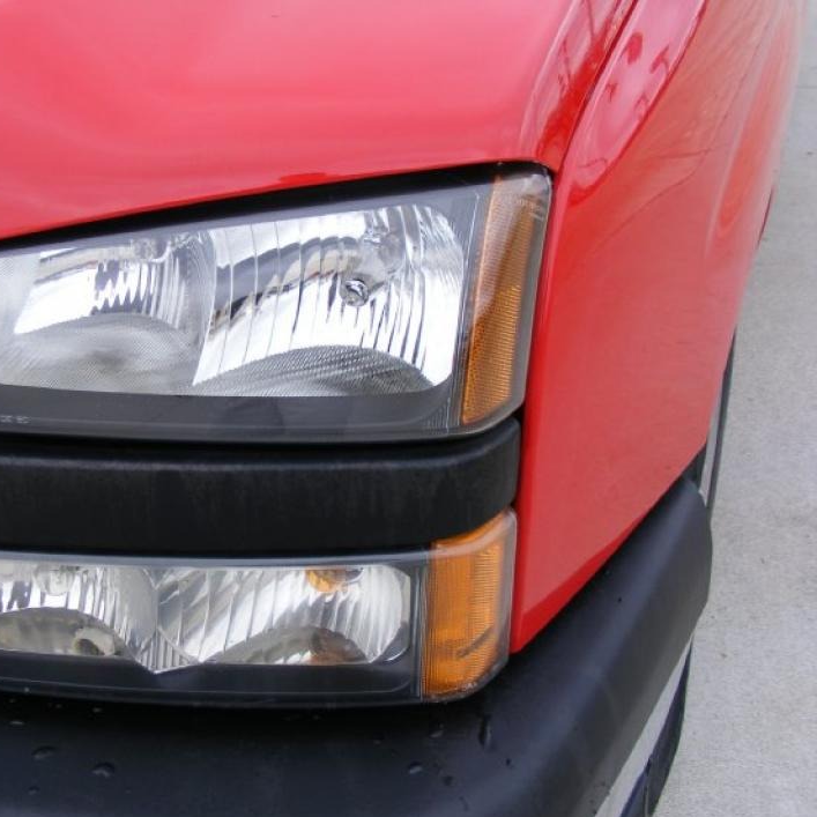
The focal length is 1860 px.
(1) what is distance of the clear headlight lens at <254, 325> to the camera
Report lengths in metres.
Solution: About 1.27 m.
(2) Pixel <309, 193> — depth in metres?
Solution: About 1.26 m.
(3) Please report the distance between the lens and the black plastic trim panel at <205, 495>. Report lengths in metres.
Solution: About 1.28 m.
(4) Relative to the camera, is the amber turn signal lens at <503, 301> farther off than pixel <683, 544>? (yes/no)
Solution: No.
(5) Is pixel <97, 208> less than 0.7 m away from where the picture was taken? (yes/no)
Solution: No.
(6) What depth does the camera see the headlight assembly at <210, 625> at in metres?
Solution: About 1.32 m.
